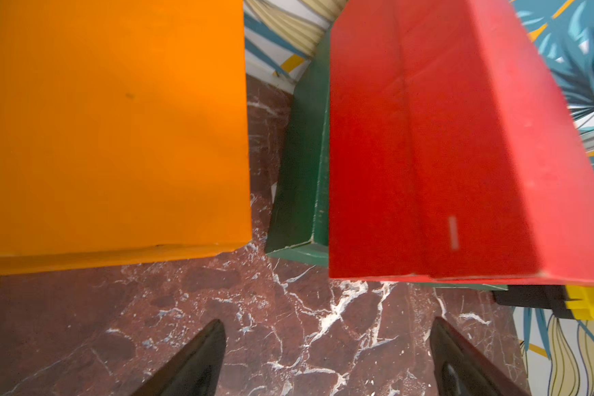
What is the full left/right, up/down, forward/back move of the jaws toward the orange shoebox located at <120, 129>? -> 11.3 centimeters to the left, then 6.3 centimeters up, then 6.6 centimeters forward
